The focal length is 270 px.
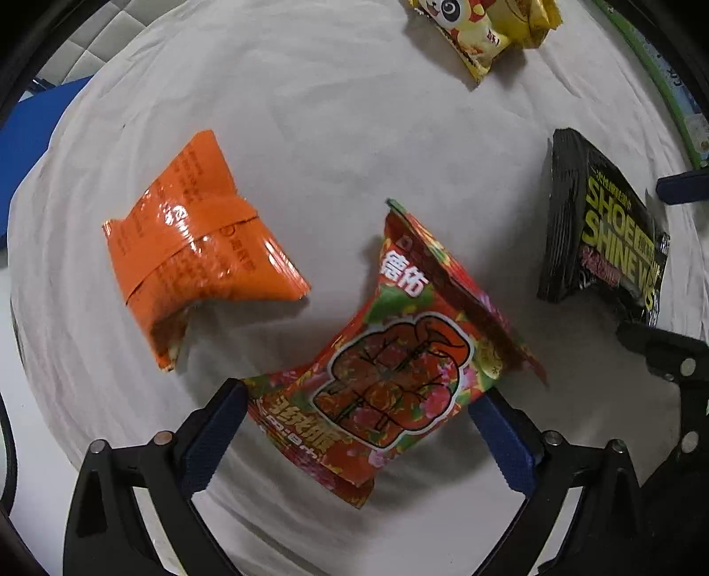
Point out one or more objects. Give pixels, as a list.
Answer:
- black wipes pack (597, 231)
- orange packet (194, 257)
- red flowered packet (390, 372)

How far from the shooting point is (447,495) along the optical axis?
144 millimetres

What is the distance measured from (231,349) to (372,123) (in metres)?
0.150

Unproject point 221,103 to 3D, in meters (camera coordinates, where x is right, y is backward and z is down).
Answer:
(-0.092, -0.132, -0.136)

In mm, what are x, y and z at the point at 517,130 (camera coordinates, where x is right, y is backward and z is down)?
(79, -95, -83)

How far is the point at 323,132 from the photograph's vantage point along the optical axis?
123mm

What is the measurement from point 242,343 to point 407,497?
15.1 cm

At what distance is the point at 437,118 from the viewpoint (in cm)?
10.5

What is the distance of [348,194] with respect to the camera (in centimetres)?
12.5

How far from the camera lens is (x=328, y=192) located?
12.7 centimetres

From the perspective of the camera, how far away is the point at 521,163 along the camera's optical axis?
3.92 inches

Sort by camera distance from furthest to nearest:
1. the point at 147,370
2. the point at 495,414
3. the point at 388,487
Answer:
1. the point at 147,370
2. the point at 388,487
3. the point at 495,414

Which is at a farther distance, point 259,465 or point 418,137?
point 259,465

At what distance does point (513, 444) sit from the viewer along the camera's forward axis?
0.220ft

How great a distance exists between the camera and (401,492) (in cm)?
14.7

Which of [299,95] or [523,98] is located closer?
[523,98]

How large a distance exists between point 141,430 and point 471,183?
0.351 meters

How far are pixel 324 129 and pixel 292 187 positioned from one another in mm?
37
